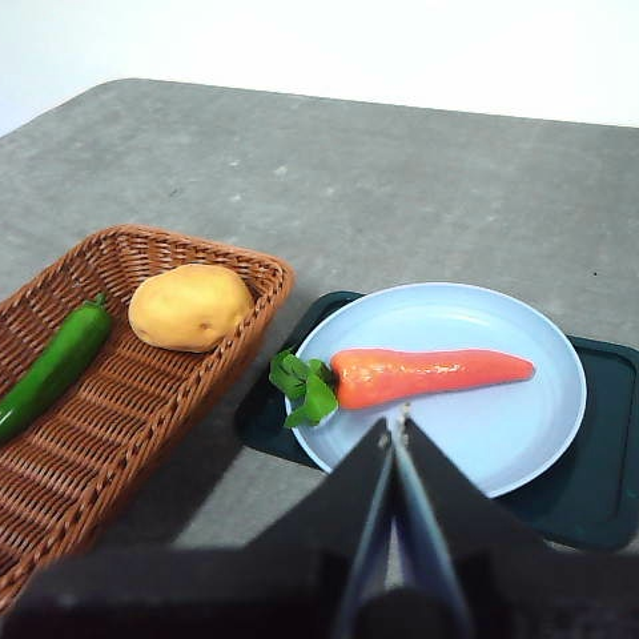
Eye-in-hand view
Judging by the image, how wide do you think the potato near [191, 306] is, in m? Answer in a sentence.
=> Width-wise, the potato near [191, 306] comes in at 0.088 m.
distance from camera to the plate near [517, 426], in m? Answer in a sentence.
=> The range from the camera to the plate near [517, 426] is 0.392 m.
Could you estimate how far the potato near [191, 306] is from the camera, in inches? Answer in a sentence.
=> The potato near [191, 306] is at a depth of 16.4 in.
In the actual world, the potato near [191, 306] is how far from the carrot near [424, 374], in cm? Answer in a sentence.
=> Going straight from the potato near [191, 306] to the carrot near [424, 374] covers 16.8 cm.
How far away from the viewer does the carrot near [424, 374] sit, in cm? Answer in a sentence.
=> The carrot near [424, 374] has a depth from the camera of 39.8 cm.
